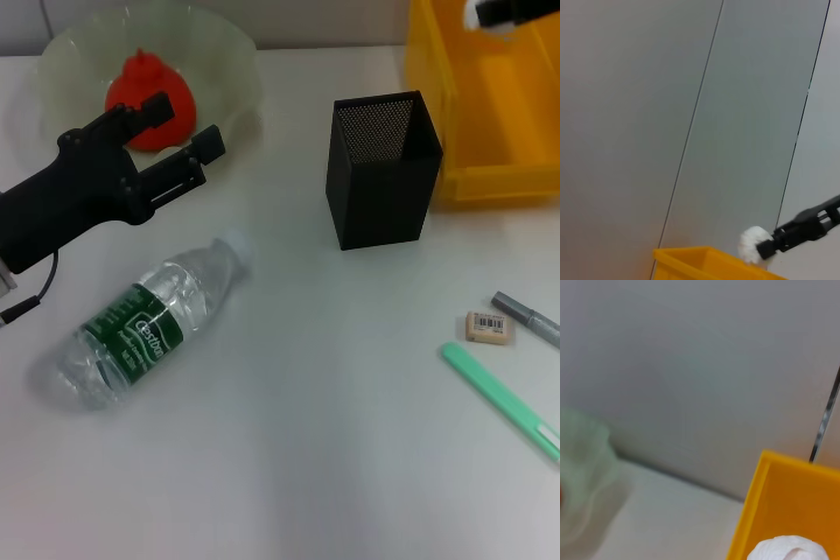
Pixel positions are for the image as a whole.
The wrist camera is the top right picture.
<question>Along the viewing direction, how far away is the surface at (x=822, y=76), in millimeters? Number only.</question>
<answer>884</answer>
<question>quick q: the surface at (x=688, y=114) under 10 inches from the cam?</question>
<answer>No</answer>
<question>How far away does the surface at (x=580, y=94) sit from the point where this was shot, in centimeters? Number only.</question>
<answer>40</answer>
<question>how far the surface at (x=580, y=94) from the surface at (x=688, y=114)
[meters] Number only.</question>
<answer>0.19</answer>
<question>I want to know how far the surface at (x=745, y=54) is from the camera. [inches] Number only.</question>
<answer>25</answer>
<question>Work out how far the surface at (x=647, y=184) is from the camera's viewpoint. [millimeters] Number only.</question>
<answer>497</answer>
